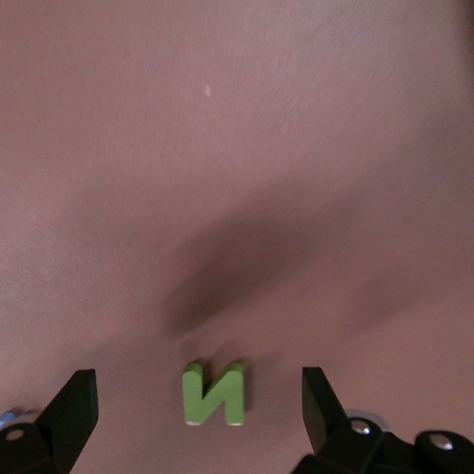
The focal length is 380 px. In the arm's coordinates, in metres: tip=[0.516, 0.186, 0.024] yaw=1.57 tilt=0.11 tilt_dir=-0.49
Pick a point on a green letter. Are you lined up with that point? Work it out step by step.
Green letter: pixel (225, 390)
Spot straight below the gripper: (205, 346)
Offset right in the picture ≈ 0.010 m
Offset up in the picture ≈ -0.021 m
Picture right, in the arm's axes = (cos(yaw), sin(yaw)) = (cos(1.57), sin(1.57)) = (0.001, 1.000)
Picture up, in the arm's axes = (-sin(yaw), cos(yaw)) = (-1.000, 0.001)
Move = offset right · picture right + offset up · picture up = 0.010 · (0.001, 1.000) + (-0.021) · (-1.000, 0.001) = (0.021, 0.010) m
Target = tip + move = (0.516, 0.186) + (0.021, 0.010) = (0.537, 0.196) m
Length of the move = √(0.021² + 0.010²) = 0.023 m
Lined up (within 0.02 m)? 0.023 ≥ 0.02, so no
